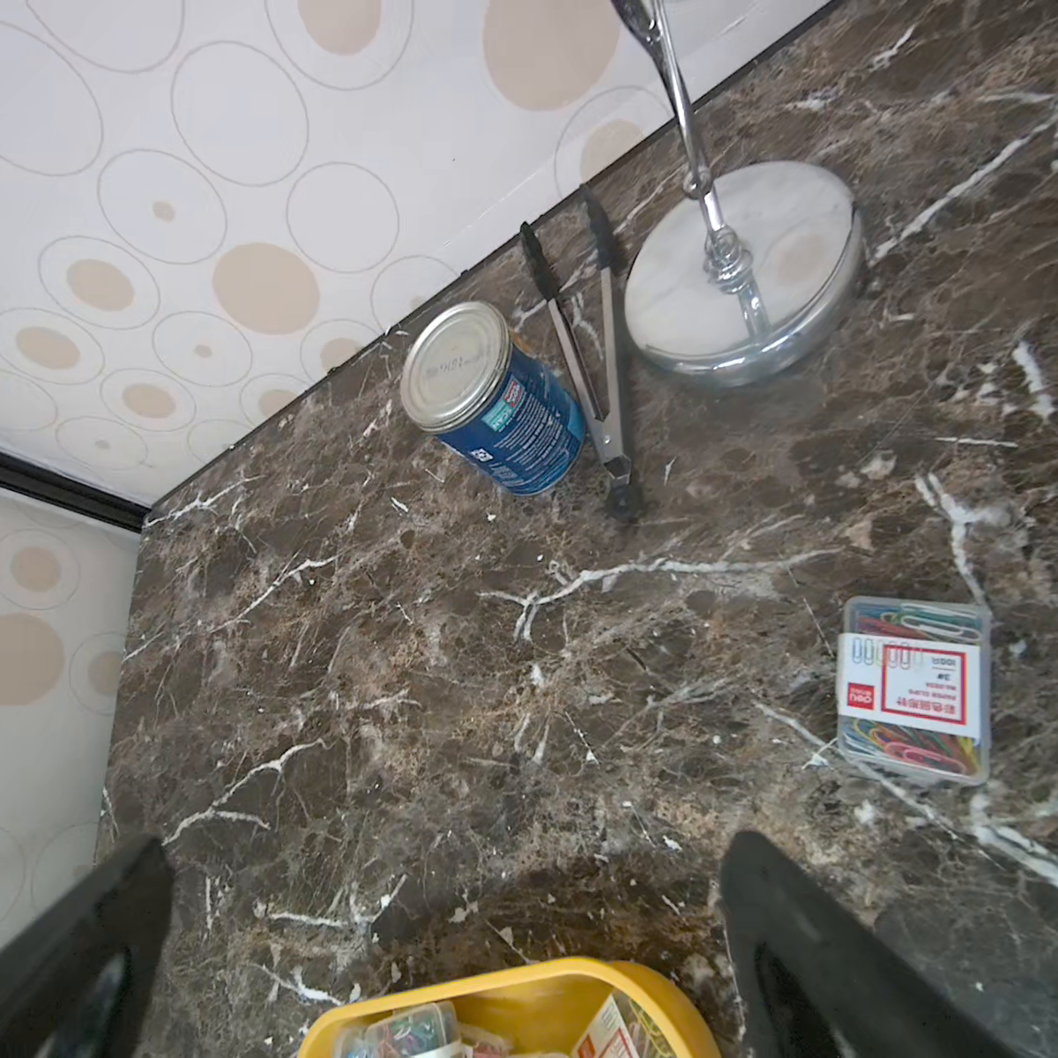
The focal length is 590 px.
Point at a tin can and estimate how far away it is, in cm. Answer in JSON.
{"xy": [482, 394], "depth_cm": 35.0}
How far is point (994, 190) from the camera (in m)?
0.319
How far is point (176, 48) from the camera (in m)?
0.432
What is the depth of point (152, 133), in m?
0.477
